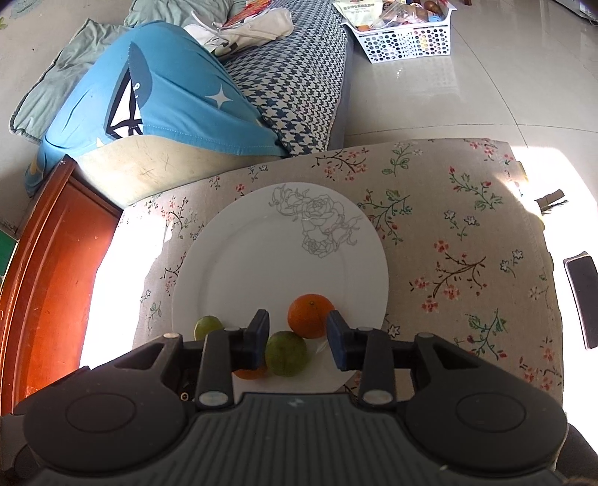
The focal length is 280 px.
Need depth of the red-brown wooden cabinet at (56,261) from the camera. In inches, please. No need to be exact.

13 inches.

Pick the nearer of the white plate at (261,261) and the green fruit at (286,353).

The green fruit.

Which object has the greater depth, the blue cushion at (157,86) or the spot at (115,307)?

The spot at (115,307).

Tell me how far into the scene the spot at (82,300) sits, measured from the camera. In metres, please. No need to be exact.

0.36 metres.

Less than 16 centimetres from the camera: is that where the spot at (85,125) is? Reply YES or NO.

NO.

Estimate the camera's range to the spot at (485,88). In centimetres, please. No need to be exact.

63 centimetres.

